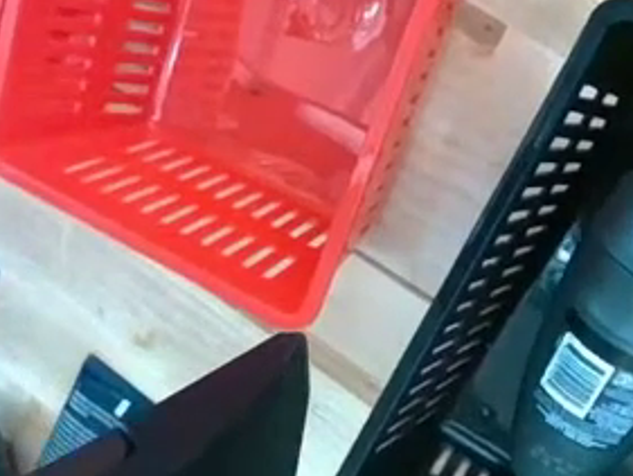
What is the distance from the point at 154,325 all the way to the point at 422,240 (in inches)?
4.41

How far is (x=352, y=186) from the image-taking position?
0.588 feet

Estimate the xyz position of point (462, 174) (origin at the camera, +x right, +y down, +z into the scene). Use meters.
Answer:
(0.046, -0.020, 0.225)

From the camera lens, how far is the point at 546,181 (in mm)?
177

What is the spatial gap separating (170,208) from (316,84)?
0.060 meters

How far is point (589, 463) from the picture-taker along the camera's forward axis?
19.6 cm

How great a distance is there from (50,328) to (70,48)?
124mm

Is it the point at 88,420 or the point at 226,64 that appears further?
the point at 88,420

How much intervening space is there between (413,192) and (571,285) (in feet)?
0.219

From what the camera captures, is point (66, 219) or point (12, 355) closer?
point (66, 219)

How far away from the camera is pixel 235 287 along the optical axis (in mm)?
198

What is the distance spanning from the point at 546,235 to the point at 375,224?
0.059 m

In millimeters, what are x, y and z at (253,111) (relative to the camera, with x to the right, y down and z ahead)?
(-20, -42, 252)

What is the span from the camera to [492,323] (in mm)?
214

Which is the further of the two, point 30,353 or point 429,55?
point 30,353

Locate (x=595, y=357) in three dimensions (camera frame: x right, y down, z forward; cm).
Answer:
(7.0, 3.0, 17.6)

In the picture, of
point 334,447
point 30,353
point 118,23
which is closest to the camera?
point 118,23

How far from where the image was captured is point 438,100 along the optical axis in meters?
0.224

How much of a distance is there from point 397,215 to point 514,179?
0.250 feet

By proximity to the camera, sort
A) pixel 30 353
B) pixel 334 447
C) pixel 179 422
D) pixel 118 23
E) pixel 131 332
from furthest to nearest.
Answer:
1. pixel 30 353
2. pixel 131 332
3. pixel 334 447
4. pixel 118 23
5. pixel 179 422

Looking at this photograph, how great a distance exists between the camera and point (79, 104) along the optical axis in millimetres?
245

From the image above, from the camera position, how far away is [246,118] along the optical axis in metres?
0.253

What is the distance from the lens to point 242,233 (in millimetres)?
224
